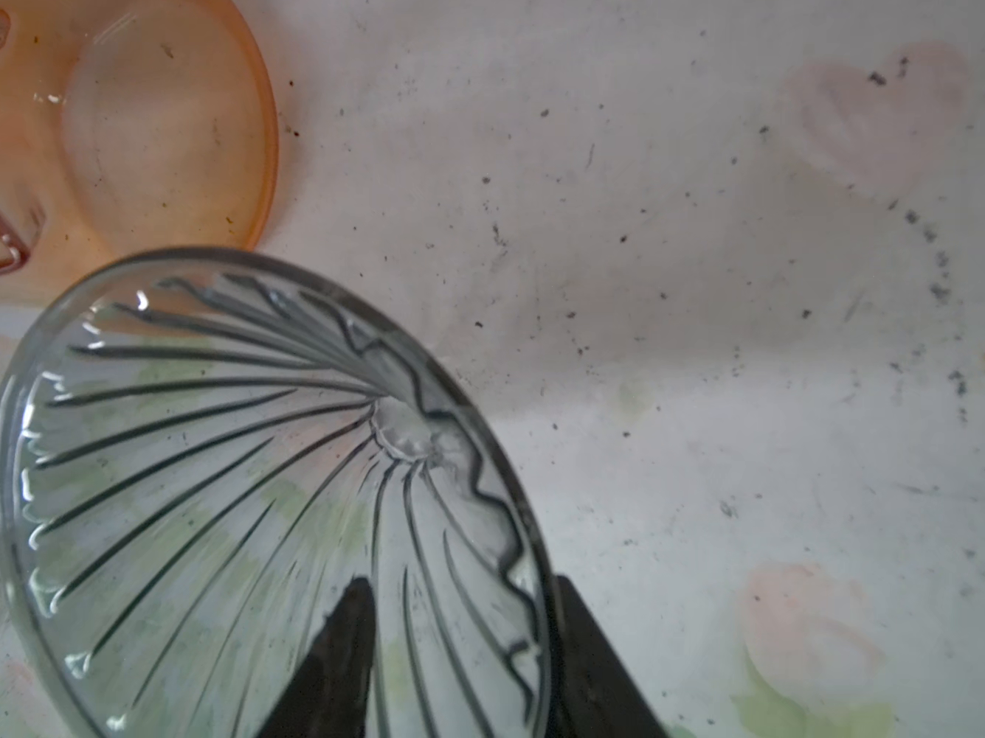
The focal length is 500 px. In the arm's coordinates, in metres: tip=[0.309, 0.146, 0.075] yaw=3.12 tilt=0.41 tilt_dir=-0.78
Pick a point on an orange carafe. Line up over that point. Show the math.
Orange carafe: at (130, 137)
Where the gripper would land: (516, 452)
Offset right in the image ~ -0.138 m
Offset up in the image ~ 0.095 m
Image right, in the arm's axes = (cos(yaw), sin(yaw)) = (cos(3.12), sin(3.12)) = (-1.000, 0.022)
Image up, in the arm's axes = (-sin(yaw), cos(yaw)) = (-0.022, -1.000)
Move = offset right * image right + offset up * image up = -0.138 * (-1.000, 0.022) + 0.095 * (-0.022, -1.000) = (0.136, -0.098) m
Goal = tip + move = (0.309, 0.146) + (0.136, -0.098) = (0.445, 0.048) m
Length of the move = sqrt(0.136**2 + (-0.098)**2) = 0.168 m
Lined up before moving (within 0.02 m)? 0.168 >= 0.02, so no
